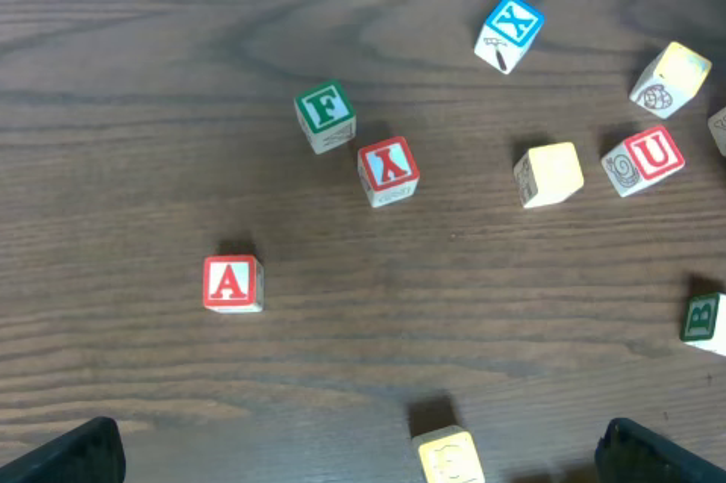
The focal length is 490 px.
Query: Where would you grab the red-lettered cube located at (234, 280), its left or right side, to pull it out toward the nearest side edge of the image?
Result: Left
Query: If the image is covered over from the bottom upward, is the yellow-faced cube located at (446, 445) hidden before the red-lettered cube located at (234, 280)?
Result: Yes
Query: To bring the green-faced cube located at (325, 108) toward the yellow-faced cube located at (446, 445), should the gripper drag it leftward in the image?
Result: No
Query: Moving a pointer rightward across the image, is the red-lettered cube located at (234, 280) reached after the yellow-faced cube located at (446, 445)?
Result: No
